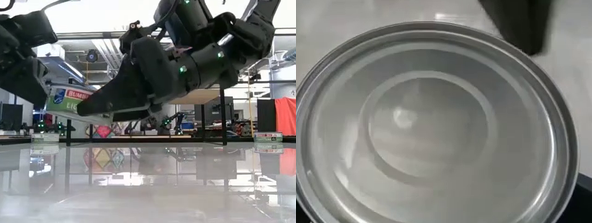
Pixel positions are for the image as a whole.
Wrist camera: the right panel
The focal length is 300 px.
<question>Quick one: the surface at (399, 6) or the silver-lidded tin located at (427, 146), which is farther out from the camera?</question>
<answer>surface at (399, 6)</answer>
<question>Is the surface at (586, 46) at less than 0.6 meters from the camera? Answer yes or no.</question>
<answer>Yes</answer>
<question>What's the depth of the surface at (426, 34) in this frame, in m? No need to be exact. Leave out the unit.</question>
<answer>0.10</answer>
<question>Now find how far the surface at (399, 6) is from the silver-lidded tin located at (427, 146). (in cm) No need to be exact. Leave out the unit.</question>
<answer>30</answer>
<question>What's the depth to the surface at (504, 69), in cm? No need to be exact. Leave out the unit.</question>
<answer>10</answer>
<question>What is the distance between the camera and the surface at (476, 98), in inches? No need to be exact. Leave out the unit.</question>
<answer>4</answer>
